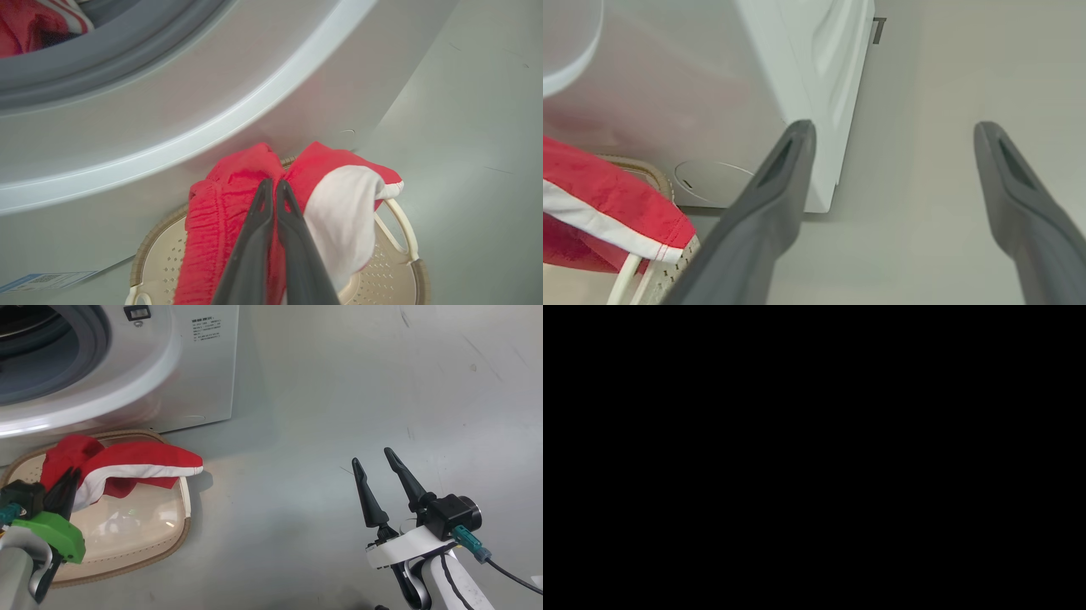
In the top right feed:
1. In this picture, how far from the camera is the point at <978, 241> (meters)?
It's roughly 0.482 m from the lens.
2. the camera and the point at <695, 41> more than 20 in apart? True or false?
False.
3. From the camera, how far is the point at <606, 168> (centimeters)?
Its depth is about 37.5 cm.
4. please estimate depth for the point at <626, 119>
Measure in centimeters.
42.1 cm from the camera.
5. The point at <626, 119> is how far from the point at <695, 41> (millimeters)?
About 147 mm apart.
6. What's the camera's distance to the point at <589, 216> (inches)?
The camera is 14.1 in from the point at <589, 216>.
